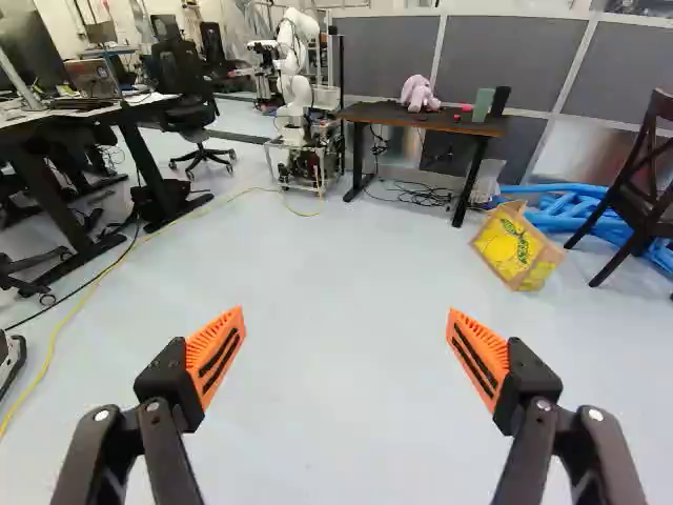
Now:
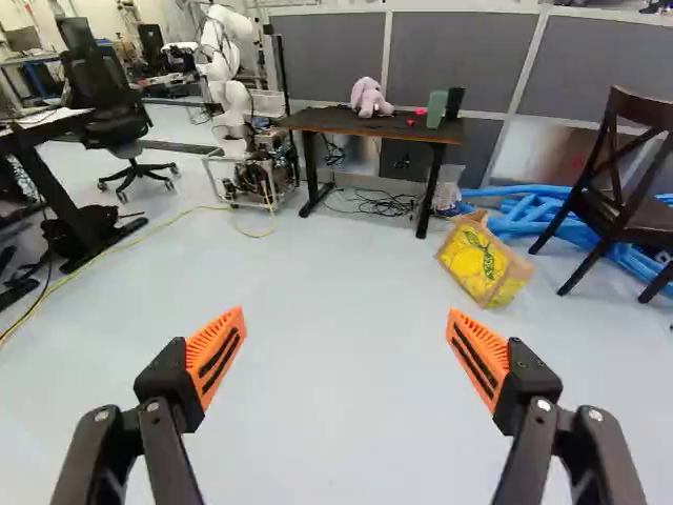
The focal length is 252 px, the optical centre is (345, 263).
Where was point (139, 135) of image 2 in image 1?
[207, 122]
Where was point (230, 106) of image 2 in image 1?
[294, 98]
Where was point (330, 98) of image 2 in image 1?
[381, 94]
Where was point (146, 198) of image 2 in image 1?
[210, 178]
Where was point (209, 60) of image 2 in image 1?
[283, 56]
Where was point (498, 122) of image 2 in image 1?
[542, 121]
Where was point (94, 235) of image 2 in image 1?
[172, 203]
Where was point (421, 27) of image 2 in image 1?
[473, 30]
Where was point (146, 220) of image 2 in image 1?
[212, 196]
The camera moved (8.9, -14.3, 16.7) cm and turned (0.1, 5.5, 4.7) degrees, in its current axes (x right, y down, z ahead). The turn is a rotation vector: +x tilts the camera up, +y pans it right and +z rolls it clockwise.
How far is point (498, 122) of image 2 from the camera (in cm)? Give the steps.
Same point in image 1: (542, 121)
Lens distortion: small
Corrected for the turn = (542, 121) rotated by (-0.1, -5.5, -4.7) degrees = (494, 117)
Disparity in y = 117 - 122 = -5 px, too small to triangulate
Depth ~ 164.9 cm
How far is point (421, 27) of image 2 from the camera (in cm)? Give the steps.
Same point in image 1: (473, 30)
Lens distortion: small
Corrected for the turn = (473, 30) rotated by (-0.1, -5.5, -4.7) degrees = (425, 31)
Disparity in x = 425 - 421 = 4 px, too small to triangulate
Depth ~ 143.9 cm
